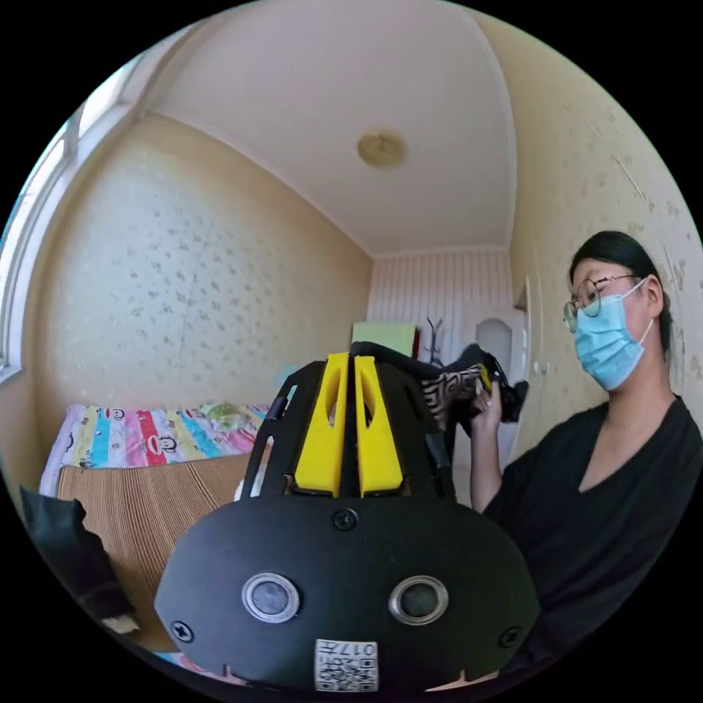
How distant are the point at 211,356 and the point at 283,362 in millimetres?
787

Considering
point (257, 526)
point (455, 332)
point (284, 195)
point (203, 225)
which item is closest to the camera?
point (257, 526)

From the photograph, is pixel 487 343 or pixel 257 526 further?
pixel 487 343

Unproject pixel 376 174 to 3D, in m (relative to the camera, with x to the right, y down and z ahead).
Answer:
(0.208, -1.913, 1.654)

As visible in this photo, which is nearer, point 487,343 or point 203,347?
point 203,347

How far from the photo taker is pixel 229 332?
1.627m

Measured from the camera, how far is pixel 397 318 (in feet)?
10.326

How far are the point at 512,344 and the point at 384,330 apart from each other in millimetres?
1734

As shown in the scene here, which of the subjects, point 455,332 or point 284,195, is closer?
point 284,195

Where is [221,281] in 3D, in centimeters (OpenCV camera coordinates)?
(-117.1, -65.8, 150.3)

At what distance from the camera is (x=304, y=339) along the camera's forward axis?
2391mm

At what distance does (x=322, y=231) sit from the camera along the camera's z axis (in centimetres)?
243.7

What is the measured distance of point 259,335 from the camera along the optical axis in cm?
189.1

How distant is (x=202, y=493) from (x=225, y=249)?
1.840 meters

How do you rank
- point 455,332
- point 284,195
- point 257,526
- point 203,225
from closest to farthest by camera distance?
point 257,526
point 203,225
point 284,195
point 455,332

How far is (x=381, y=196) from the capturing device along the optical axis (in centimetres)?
198.9

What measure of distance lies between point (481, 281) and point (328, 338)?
233.5 cm

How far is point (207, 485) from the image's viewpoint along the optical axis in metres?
0.635

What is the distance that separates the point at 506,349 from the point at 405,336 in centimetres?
133.6

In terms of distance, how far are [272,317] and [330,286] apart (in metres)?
1.005

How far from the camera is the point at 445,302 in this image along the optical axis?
2781mm

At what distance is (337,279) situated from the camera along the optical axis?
277.6 cm

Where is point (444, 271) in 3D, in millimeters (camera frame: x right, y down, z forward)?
(1352, -1310, 2826)
